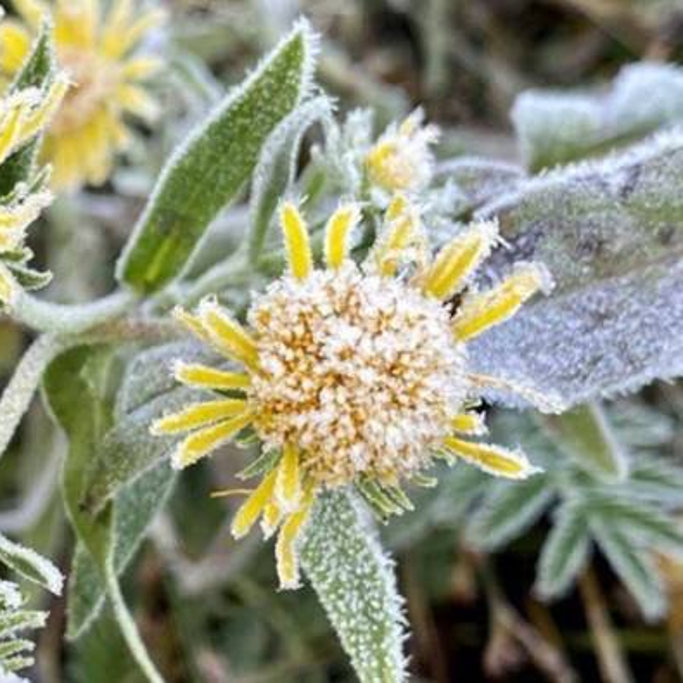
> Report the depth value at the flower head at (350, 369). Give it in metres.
about 0.177 m
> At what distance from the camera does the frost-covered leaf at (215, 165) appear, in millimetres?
about 198 mm
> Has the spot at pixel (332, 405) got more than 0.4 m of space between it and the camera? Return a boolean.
false
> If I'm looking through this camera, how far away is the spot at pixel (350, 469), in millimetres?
about 176 mm
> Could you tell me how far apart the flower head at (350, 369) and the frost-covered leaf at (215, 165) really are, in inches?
about 1.1 in
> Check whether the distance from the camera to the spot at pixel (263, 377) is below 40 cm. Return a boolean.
true
